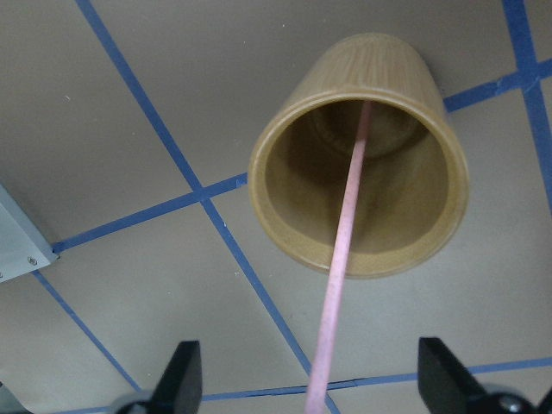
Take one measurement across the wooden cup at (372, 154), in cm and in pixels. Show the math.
True span ≈ 7.8 cm
Endpoints: (252, 202), (448, 125)
Span in the image = √((448 - 252)² + (202 - 125)²) = 211 px
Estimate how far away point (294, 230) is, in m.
0.18
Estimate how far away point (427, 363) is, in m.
0.14
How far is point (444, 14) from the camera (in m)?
0.22
